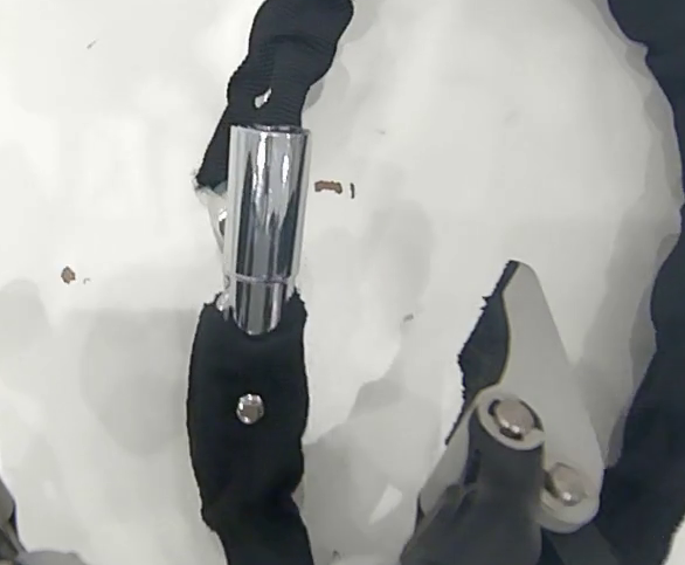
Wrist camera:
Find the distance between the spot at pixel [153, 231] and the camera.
roughly 157 mm
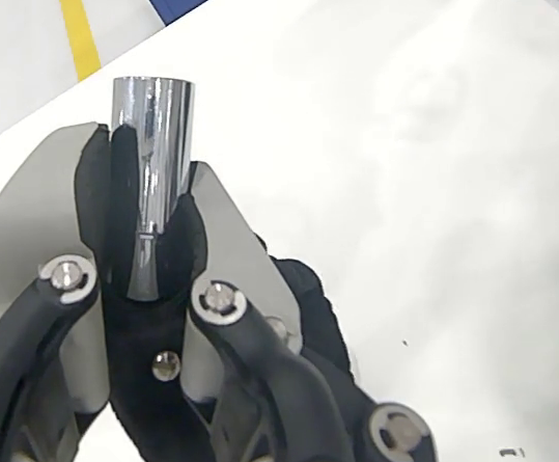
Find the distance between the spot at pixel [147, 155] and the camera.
roughly 105 mm
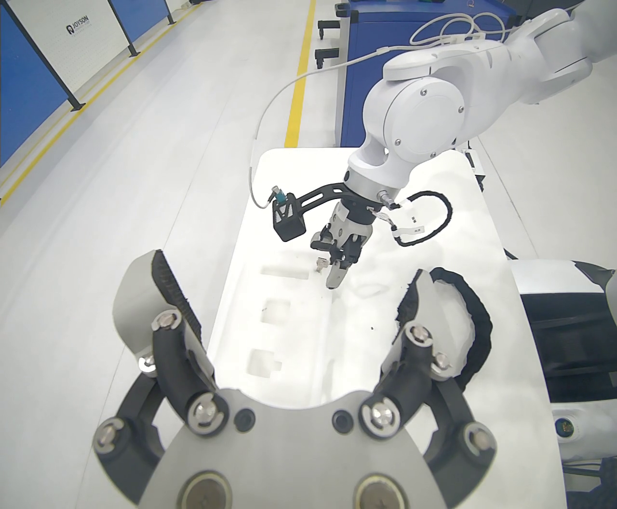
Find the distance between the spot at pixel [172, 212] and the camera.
roughly 1457 mm
